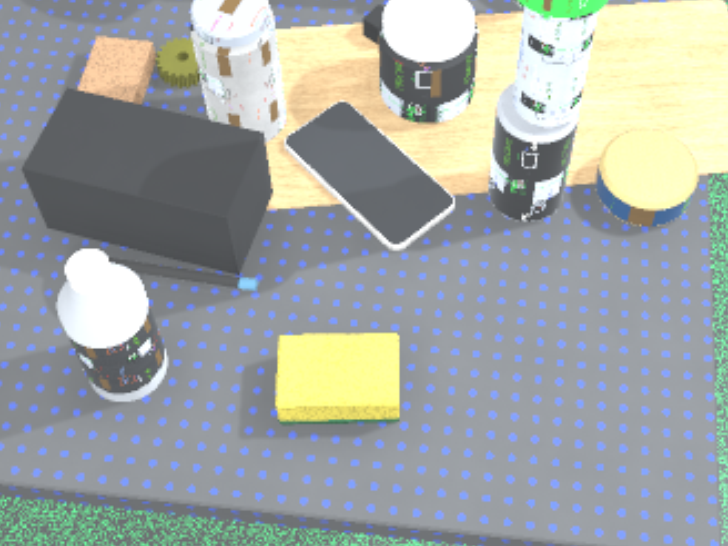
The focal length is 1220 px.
How far back from the lens is the surface at x=98, y=376? 93.9 cm
How far from the camera would you say the can near x=529, y=163 is? 97.0 cm
How far is the can near x=529, y=163 to the jar near x=427, y=54? 13.5 cm
I'm trying to tell which is farther from the camera, the sponge near x=338, y=378 or the surface at x=362, y=132. the surface at x=362, y=132
Camera distance of the bottle near x=112, y=327? 88.1 cm
Need depth of the jar near x=427, y=54 from the camera. 102.1 cm
Let me check the distance from the surface at x=269, y=14 to the sponge near x=338, y=378. 29.9 cm
